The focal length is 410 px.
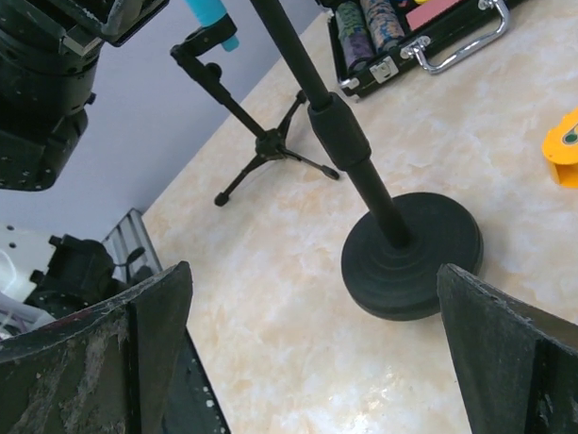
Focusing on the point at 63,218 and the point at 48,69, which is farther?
the point at 63,218

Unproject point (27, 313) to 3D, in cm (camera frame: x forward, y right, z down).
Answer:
(79.6, -48.3, 18.0)

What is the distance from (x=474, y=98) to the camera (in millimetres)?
401

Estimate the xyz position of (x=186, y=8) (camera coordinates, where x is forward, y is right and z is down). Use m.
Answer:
(0.714, -0.175, -0.359)

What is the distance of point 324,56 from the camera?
2.159 feet

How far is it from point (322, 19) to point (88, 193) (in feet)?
1.747

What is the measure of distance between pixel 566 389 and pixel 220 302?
447mm

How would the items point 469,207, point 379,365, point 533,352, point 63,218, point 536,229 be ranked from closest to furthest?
point 533,352 < point 536,229 < point 379,365 < point 469,207 < point 63,218

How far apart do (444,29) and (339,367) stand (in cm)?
38.2

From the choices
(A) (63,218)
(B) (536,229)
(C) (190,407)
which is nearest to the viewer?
(B) (536,229)

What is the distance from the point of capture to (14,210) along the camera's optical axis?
0.730 m

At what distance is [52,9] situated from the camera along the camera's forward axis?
7.61 inches

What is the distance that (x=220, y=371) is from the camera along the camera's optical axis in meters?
0.429

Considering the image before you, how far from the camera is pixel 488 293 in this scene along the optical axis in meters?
0.105

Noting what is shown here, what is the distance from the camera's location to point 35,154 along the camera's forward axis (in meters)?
0.292

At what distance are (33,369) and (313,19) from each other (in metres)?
0.857

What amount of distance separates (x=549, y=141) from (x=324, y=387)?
0.862 feet

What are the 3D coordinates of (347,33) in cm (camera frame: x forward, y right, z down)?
(54.9, 8.0, -25.0)

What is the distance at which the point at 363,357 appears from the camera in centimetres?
33.0

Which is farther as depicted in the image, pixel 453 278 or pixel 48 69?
pixel 48 69

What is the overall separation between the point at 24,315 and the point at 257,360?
604mm

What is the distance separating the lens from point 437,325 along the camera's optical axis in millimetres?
302

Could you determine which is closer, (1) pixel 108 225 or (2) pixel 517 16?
(2) pixel 517 16
